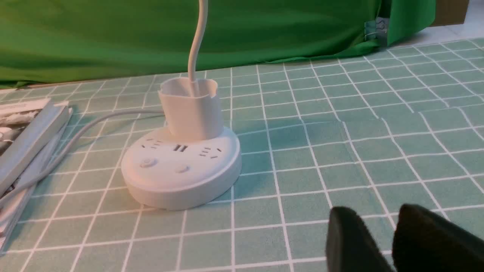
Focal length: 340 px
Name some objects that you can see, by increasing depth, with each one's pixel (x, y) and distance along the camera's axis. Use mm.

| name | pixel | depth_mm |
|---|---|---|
| white round device | [159, 170] | 355 |
| green cloth | [373, 135] | 417 |
| green cloth | [51, 40] | 615 |
| green cloth | [408, 17] | 621 |

